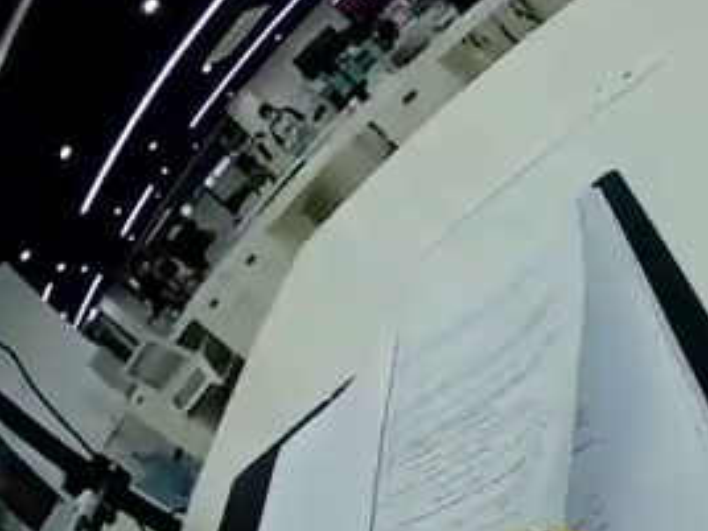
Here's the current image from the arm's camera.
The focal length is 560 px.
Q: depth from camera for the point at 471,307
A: 356 millimeters
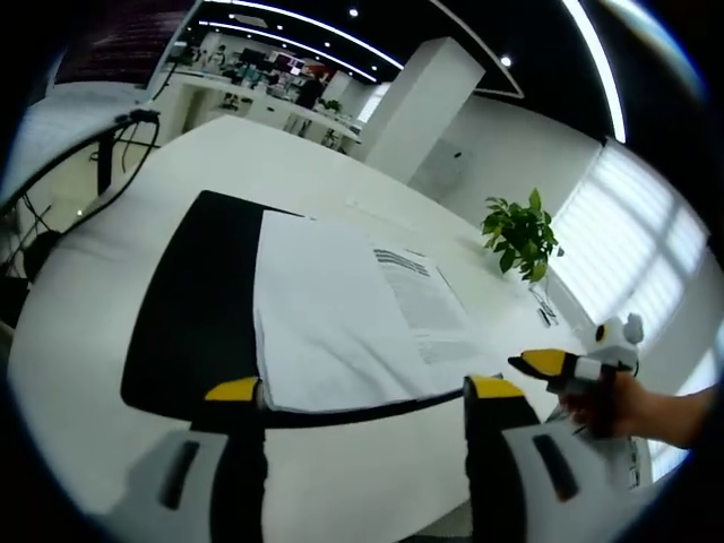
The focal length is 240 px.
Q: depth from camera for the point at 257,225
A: 303 millimeters
